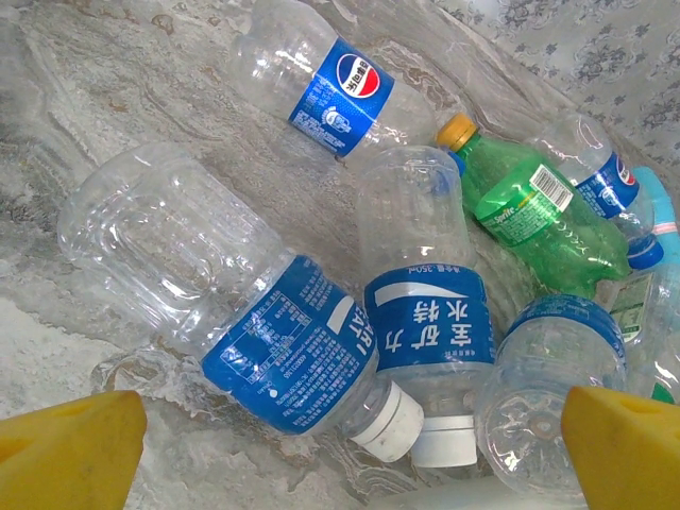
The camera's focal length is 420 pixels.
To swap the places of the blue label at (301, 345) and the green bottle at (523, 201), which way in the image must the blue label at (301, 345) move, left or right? right
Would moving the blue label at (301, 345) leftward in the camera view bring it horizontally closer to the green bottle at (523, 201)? no
